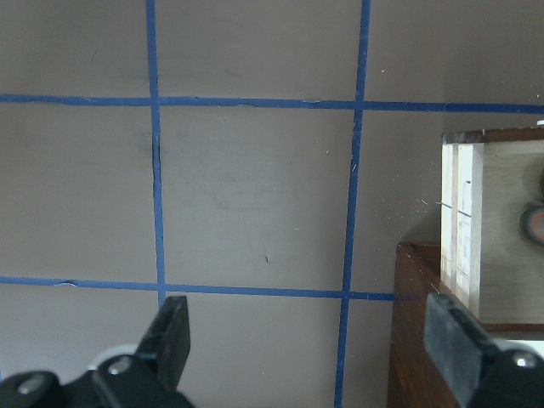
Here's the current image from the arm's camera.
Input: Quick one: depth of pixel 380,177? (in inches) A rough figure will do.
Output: 19 inches.
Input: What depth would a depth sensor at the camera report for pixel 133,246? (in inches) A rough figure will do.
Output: 20 inches.
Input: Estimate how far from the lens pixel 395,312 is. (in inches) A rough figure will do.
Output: 20 inches.
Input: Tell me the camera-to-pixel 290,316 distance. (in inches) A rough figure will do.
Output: 20 inches.
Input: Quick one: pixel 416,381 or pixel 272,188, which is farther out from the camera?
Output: Pixel 272,188.
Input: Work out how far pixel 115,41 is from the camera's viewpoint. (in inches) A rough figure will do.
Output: 18 inches.
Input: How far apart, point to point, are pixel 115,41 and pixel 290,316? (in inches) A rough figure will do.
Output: 16 inches.
